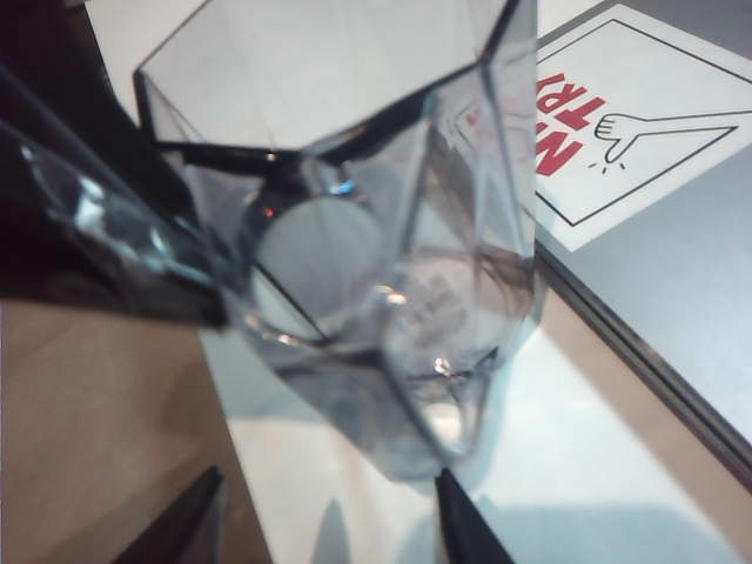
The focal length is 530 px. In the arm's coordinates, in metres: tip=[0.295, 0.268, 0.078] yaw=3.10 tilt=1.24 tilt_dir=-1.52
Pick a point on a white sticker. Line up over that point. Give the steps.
White sticker: at (612, 129)
Spot straight below the gripper: (407, 560)
Gap right in the picture ≈ 0.077 m
Gap up in the picture ≈ 0.120 m
Picture right, in the arm's axes = (cos(yaw), sin(yaw)) = (cos(3.10), sin(3.10)) = (-0.999, 0.042)
Picture up, in the arm's axes = (-sin(yaw), cos(yaw)) = (-0.042, -0.999)
Move = gap right × picture right + gap up × picture up = 0.077 × (-0.999, 0.042) + 0.120 × (-0.042, -0.999) = (-0.082, -0.117) m
Goal = tip + move = (0.295, 0.268) + (-0.082, -0.117) = (0.213, 0.151) m
Length of the move = √((-0.082)² + (-0.117)²) = 0.143 m
Lined up already (within 0.02 m)? 0.143 ≥ 0.02, so no
